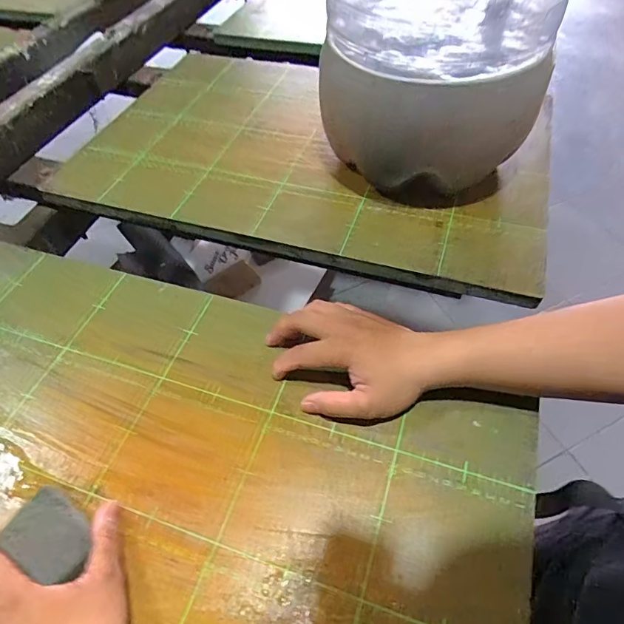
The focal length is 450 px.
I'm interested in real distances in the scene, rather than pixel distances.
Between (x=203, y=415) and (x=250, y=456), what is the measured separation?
0.053 meters

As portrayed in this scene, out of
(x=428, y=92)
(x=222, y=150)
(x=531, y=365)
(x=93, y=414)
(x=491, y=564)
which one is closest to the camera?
(x=491, y=564)

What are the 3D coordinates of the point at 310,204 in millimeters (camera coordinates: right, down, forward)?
(-1, -127, 533)

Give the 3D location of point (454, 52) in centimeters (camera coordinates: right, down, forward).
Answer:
(13.7, -25.0, 43.6)

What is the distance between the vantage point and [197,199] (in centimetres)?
53.1

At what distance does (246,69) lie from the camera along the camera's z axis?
75.3 centimetres

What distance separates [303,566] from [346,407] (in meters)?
0.110

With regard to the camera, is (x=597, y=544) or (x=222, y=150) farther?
(x=222, y=150)

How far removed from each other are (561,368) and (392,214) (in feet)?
0.848

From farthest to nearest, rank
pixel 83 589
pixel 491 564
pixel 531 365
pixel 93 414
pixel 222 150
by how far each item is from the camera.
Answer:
1. pixel 222 150
2. pixel 93 414
3. pixel 531 365
4. pixel 491 564
5. pixel 83 589

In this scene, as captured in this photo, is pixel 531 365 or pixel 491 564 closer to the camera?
pixel 491 564

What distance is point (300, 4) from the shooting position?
3.319 feet

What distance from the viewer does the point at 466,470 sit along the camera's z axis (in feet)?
1.087

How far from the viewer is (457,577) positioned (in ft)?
0.955

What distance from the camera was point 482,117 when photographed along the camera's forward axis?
0.443 meters

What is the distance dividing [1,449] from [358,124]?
1.433 ft

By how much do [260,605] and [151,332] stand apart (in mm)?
243

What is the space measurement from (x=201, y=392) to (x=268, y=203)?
25.1 cm

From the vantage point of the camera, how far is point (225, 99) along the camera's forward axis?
2.305 feet

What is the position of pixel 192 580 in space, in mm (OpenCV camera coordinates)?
(-78, 175, 295)

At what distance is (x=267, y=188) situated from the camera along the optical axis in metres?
0.550

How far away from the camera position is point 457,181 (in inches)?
19.74
